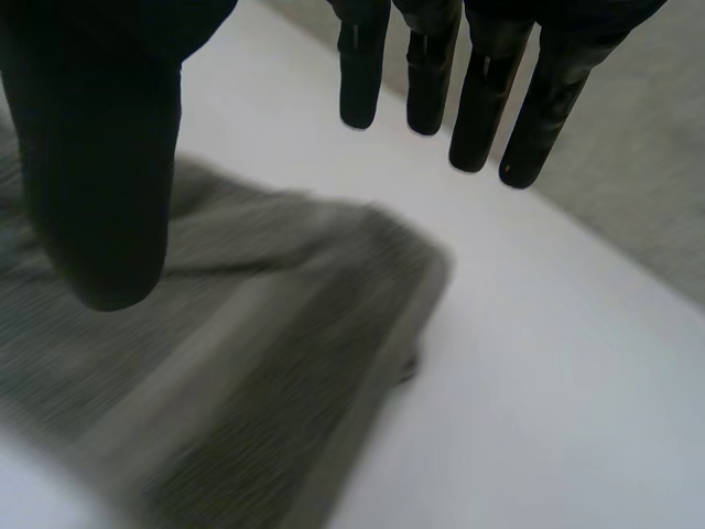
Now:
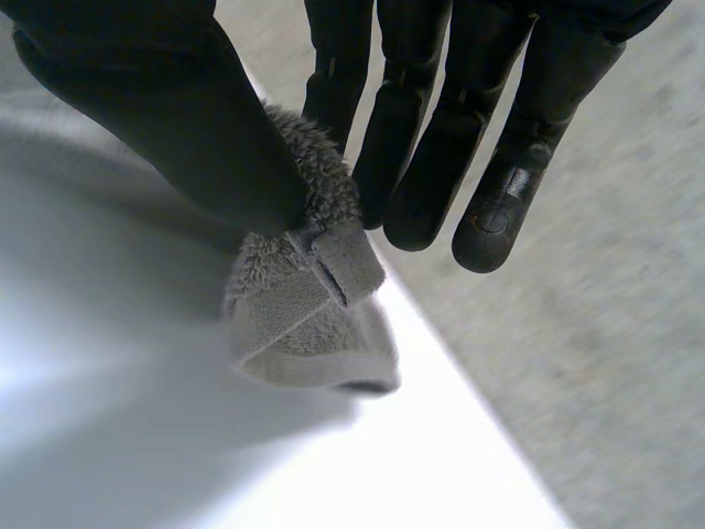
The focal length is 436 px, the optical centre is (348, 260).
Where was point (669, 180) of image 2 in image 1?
out of view
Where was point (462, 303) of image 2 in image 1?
[582, 173]
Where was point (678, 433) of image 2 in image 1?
out of view
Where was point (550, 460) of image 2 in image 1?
out of view
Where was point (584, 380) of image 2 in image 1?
out of view
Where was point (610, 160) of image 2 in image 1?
out of view
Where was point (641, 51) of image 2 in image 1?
out of view
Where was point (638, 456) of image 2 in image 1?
out of view
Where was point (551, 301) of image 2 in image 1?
[682, 138]
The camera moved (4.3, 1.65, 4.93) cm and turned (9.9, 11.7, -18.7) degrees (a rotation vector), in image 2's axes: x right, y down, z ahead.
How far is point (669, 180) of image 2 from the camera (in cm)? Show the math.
Same point in image 1: out of view, so can't triangulate
Depth by eye ≈ 50.5 cm
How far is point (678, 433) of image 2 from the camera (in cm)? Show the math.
Same point in image 1: out of view, so can't triangulate
Depth by eye ≈ 50.9 cm
